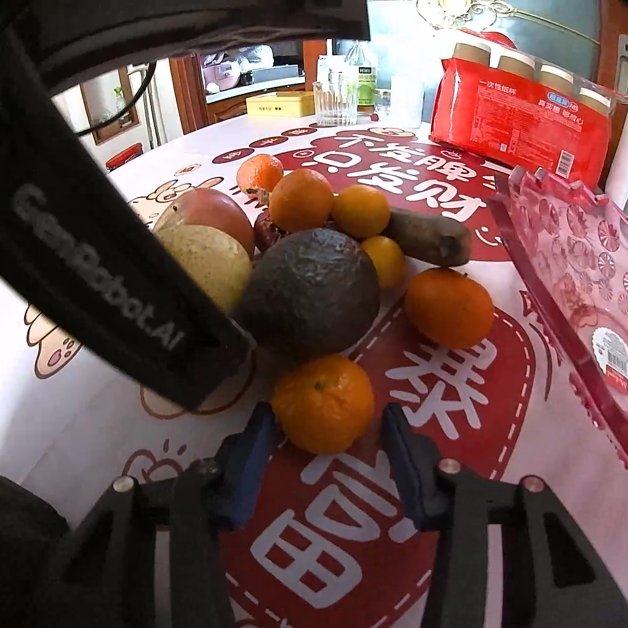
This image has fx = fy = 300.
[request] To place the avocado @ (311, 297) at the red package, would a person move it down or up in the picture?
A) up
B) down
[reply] A)
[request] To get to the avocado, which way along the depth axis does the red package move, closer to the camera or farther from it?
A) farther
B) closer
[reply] B)
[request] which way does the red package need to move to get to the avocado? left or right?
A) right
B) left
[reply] B)
